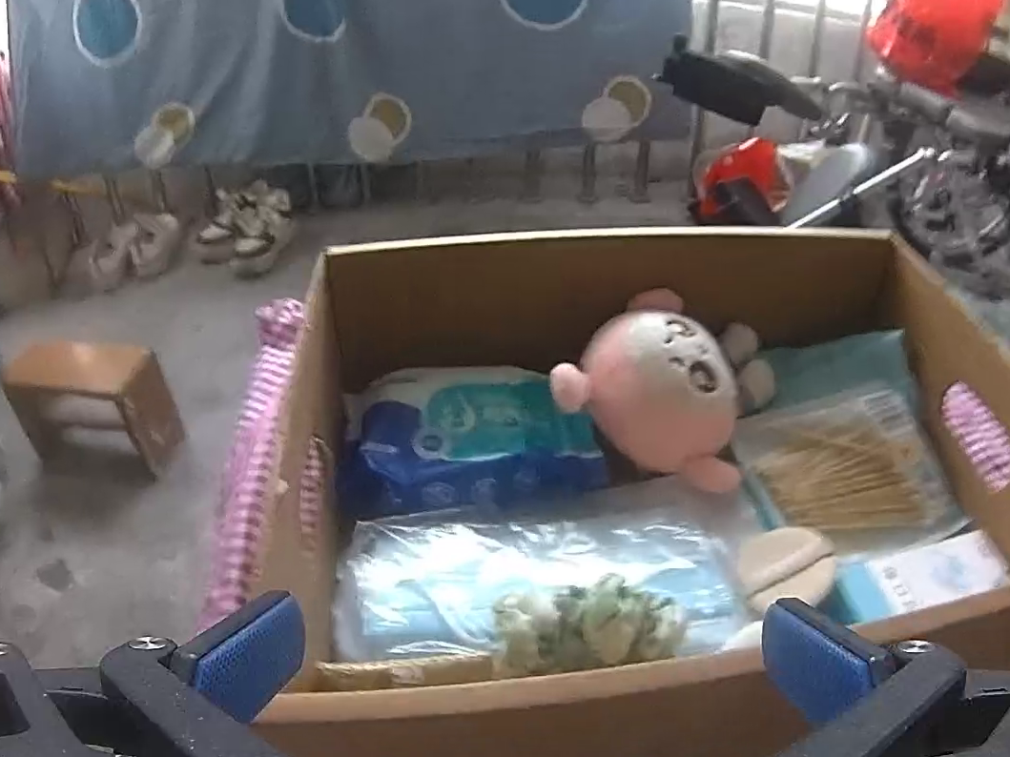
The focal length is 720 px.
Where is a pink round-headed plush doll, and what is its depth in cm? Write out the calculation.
Position in the image: (660, 388)
Edges: (629, 458), (696, 322)
Size in pixels = √((696 − 629)² + (458 − 322)²) = 152 px
True size ≈ 8.3 cm
Distance from the camera = focal length × true size / size in pixels = 720 × 8.3 / 152 = 39.3 cm
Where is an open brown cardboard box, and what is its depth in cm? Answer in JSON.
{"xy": [999, 426], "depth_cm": 33.6}
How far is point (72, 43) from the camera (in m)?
1.27
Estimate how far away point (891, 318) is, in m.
0.43
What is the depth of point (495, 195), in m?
1.76
